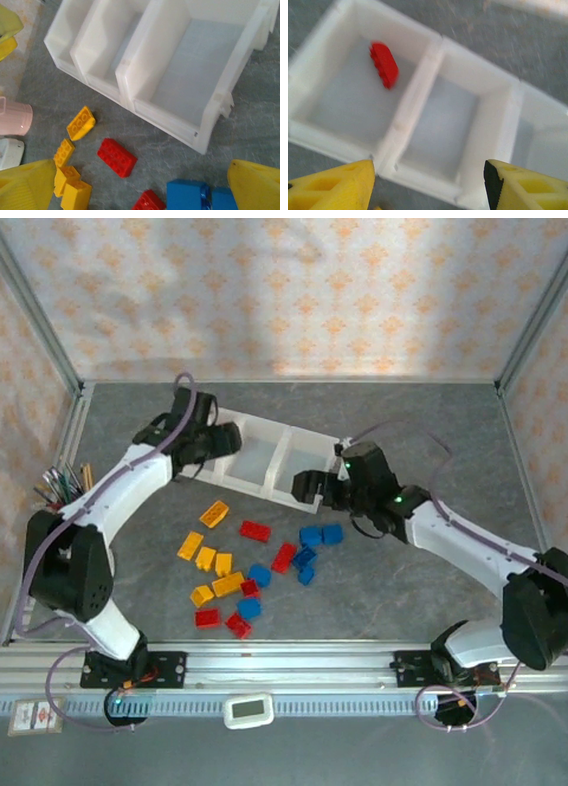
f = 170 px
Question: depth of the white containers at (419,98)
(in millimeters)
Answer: 186 millimetres

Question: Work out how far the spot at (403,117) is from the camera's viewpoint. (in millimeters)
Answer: 177 millimetres

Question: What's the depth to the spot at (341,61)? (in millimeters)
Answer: 239 millimetres

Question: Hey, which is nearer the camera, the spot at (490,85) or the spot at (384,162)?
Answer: the spot at (384,162)

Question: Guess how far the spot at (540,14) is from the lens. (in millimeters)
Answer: 398 millimetres

